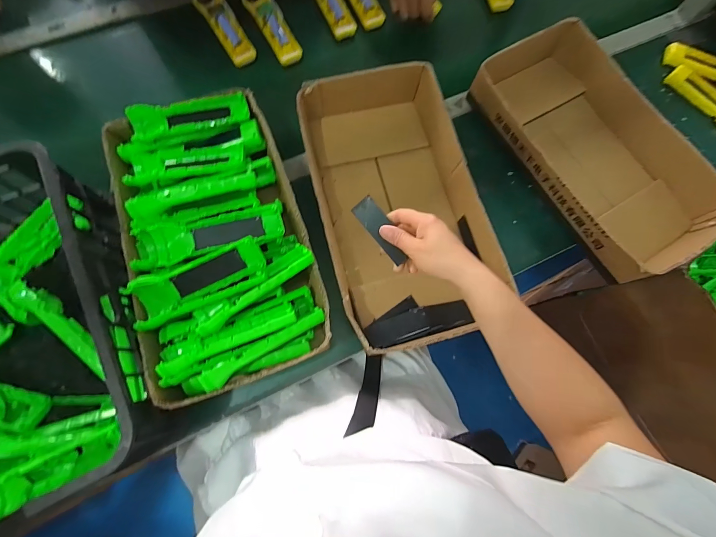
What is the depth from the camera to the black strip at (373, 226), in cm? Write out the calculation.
Edge pixels: (359, 202), (407, 260)
Real span across the line of sight ~ 9.5 cm
Span in the image = sqrt((407 - 359)**2 + (260 - 202)**2) = 75 px
Focal length ~ 340 px
Depth = focal length * real span / span in the image = 340 * 9.5 / 75 = 43.1 cm
